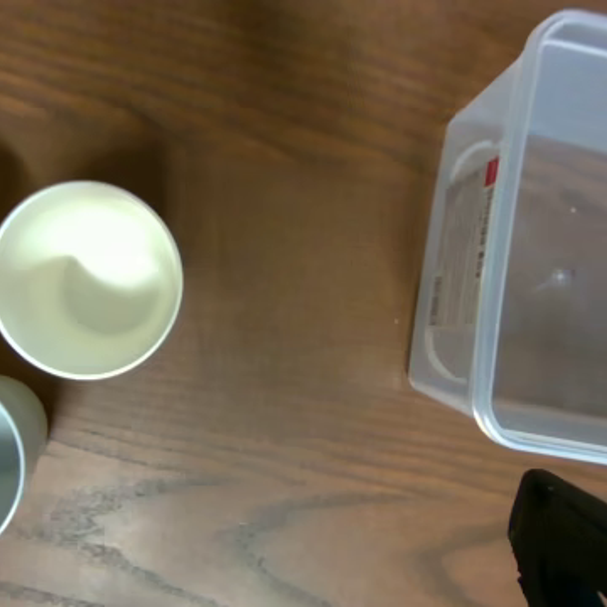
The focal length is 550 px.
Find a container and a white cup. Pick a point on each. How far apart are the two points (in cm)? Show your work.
Container: pixel (597, 336), depth ≈ 33.2 cm
White cup: pixel (83, 272), depth ≈ 29.5 cm
Offset in the image plane ≈ 30.4 cm
Depth offset = 33.2 - 29.5 = 3.7 cm
Straight-line distance = √(offset in the image plane² + depth offset²) = √(30.4² + 3.7²) = 30.6 cm
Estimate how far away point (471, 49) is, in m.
0.328
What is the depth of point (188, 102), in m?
0.306
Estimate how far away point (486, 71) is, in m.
0.329
